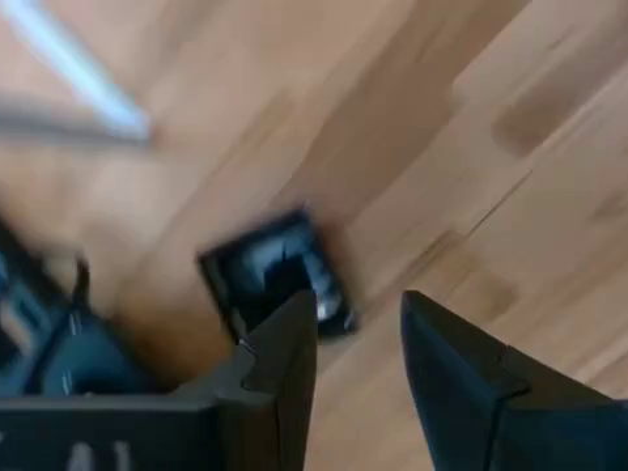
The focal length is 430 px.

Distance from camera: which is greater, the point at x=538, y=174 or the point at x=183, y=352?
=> the point at x=183, y=352
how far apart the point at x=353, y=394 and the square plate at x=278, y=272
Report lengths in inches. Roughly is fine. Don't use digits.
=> three inches
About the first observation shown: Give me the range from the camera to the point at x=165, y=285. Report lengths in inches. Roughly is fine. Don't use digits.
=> nine inches
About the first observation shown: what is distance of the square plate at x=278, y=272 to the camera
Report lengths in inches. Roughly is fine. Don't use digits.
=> eight inches
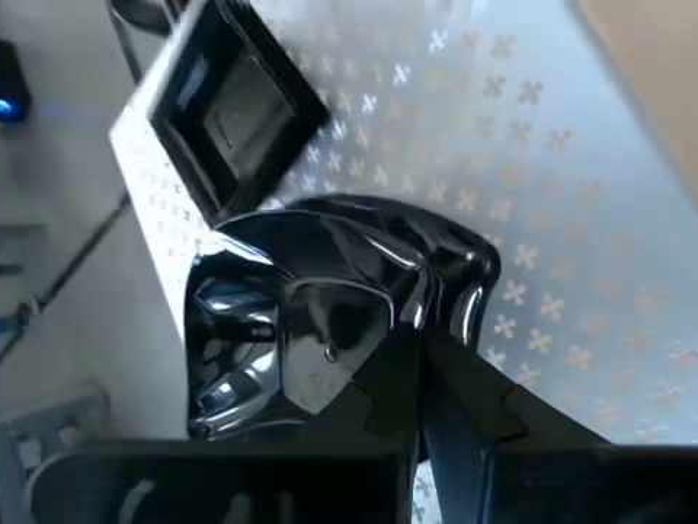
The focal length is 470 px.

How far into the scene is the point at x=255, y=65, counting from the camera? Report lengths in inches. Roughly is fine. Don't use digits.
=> seven inches
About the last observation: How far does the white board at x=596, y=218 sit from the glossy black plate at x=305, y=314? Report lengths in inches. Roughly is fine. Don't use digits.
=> three inches
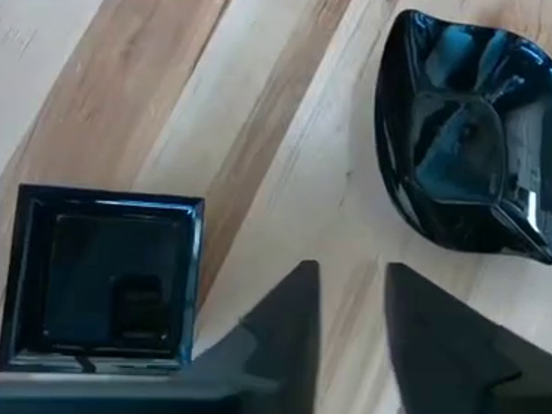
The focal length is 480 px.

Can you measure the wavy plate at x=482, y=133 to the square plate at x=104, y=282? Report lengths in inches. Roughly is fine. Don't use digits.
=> six inches
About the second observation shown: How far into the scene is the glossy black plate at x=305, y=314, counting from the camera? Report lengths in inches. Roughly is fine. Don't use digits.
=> five inches
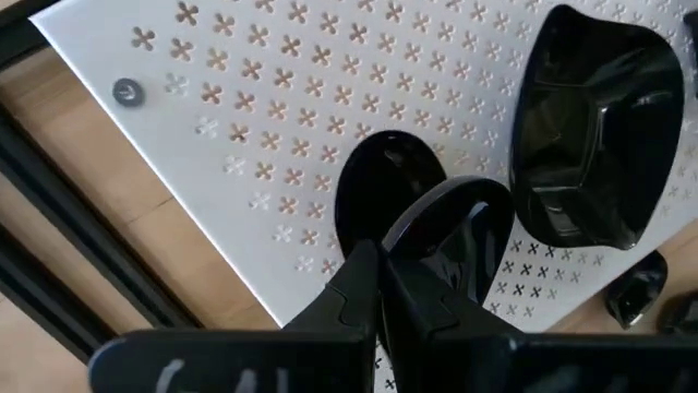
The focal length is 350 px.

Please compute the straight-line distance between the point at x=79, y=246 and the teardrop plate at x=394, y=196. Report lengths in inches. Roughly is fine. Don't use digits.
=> ten inches
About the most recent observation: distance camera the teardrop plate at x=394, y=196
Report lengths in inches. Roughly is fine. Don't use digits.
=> six inches
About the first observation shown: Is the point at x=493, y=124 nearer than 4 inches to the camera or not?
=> no
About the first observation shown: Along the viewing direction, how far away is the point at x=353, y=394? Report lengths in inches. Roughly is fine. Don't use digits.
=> eight inches
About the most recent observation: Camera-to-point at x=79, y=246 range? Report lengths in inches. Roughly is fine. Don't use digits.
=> ten inches
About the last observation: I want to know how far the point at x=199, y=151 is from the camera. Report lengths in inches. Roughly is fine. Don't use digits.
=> five inches
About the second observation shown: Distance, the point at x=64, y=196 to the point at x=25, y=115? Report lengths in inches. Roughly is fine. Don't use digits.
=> twenty-eight inches
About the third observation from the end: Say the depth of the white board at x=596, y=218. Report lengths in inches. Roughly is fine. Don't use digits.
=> five inches
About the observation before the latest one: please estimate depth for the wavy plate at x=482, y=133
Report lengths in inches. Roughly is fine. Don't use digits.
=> seven inches
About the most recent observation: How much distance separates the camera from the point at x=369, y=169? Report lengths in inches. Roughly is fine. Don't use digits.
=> six inches
